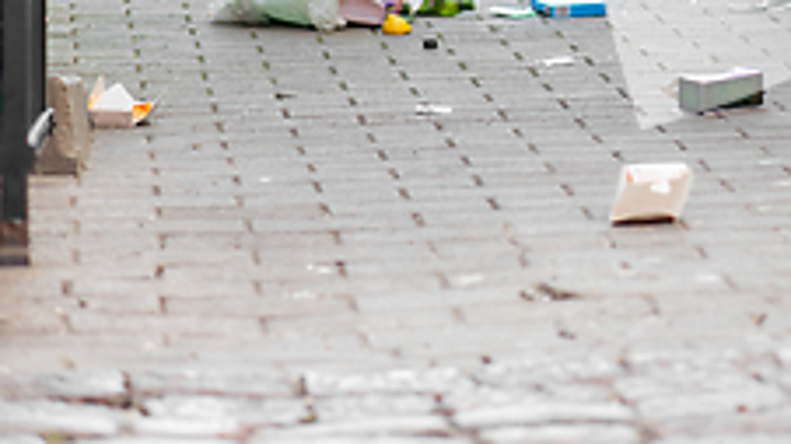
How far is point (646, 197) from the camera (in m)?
9.586
